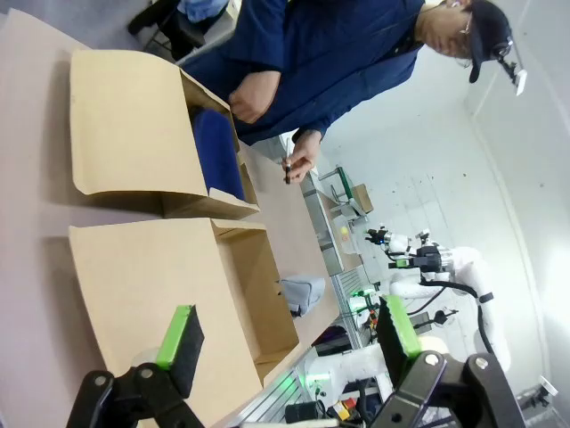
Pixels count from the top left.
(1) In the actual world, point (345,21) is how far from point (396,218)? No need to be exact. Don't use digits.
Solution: Ten feet.
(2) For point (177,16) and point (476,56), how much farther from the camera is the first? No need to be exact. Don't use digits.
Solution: Four feet.
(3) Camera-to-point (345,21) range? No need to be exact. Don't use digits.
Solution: Two feet.
